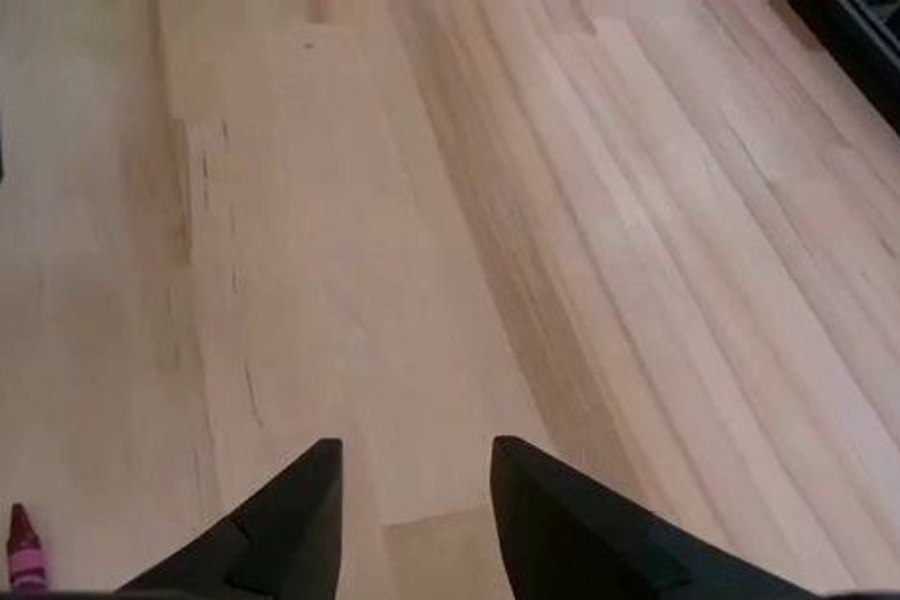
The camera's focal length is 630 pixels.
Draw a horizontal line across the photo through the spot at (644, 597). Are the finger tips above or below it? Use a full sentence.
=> The finger tips appear above the spot at (644, 597) in the photo.
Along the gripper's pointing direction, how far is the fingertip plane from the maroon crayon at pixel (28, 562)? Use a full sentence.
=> The along-axis distance from the fingertips to the maroon crayon at pixel (28, 562) works out to 38 mm.
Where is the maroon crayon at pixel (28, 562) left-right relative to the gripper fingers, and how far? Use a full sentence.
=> Centering the tool tip on the maroon crayon at pixel (28, 562) calls for a sideways translation of 99 mm left.
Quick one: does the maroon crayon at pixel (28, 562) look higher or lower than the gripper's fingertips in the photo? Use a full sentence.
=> In the photo, the maroon crayon at pixel (28, 562) appears lower than the gripper's fingertips.
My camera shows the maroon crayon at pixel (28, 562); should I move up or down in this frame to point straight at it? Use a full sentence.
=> To point right at the maroon crayon at pixel (28, 562), the image-frame shift for the gripper is down.
